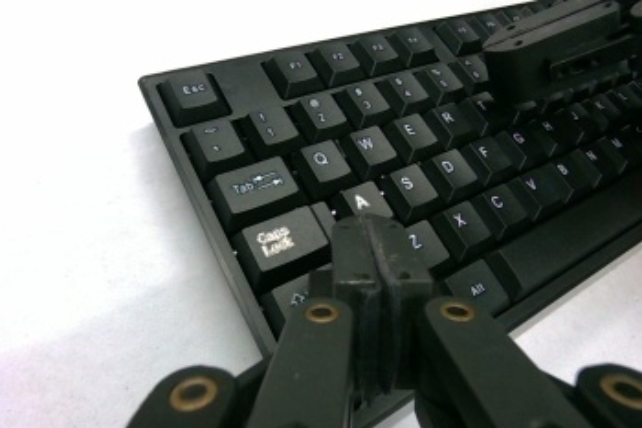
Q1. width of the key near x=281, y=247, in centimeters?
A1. It measures about 1.8 cm.

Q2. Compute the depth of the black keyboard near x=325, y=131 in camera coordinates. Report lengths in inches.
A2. Close to 5.4 in.

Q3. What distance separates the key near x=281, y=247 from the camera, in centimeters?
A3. About 11.3 cm from the camera.

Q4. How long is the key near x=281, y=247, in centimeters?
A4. Best guess, 2.5 cm.

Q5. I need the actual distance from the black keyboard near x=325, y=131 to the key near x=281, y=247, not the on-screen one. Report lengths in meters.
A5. Looks like 0.046 m.

